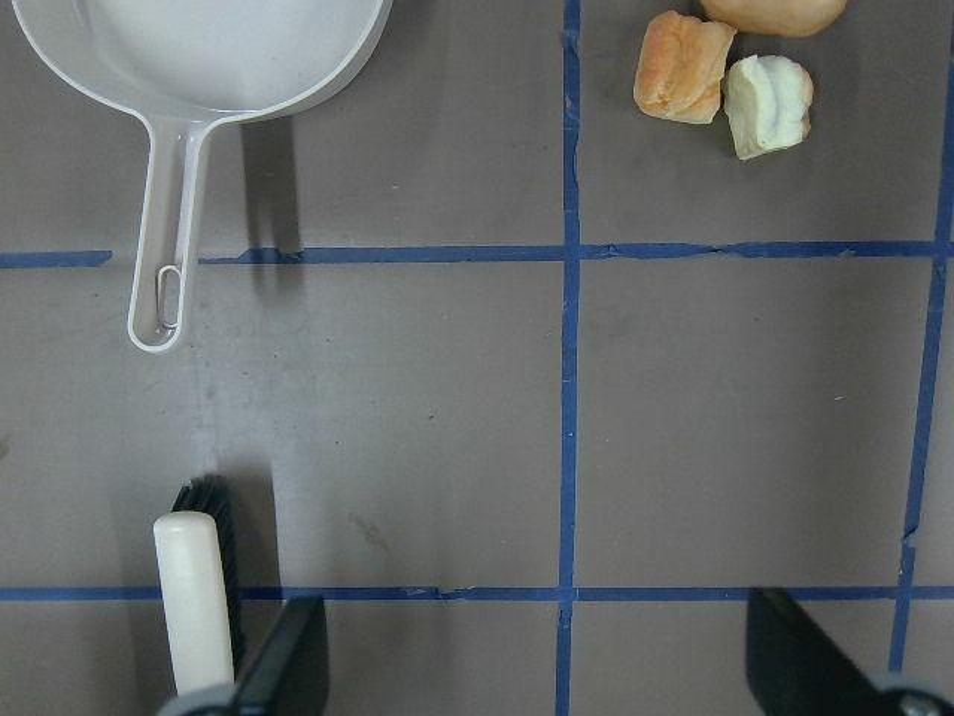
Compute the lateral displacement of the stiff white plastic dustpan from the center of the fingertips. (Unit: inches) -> For the fingers to line up with the stiff white plastic dustpan, the hand should shift 7.7 inches to the left.
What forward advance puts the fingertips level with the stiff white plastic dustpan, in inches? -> The forward offset of the stiff white plastic dustpan from the gripper's fingertips along the tool axis is 11.7 inches.
